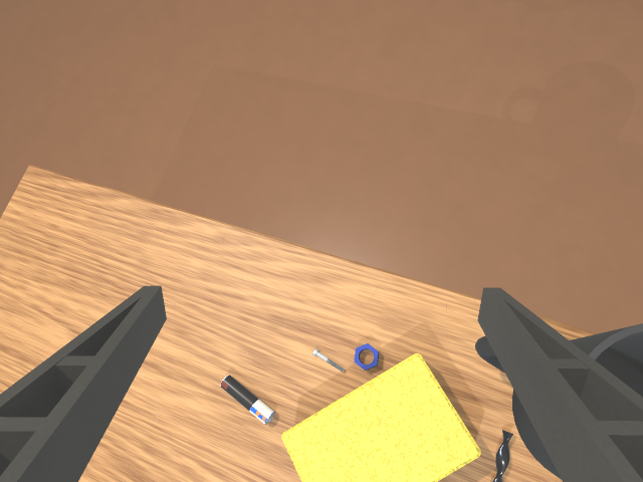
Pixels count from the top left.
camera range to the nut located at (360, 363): 304 millimeters.
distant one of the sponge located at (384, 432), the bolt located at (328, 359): The bolt.
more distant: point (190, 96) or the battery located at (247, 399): Point (190, 96).
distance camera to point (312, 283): 336 millimeters.
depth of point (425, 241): 1073 millimeters.
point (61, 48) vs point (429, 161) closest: Point (429, 161).
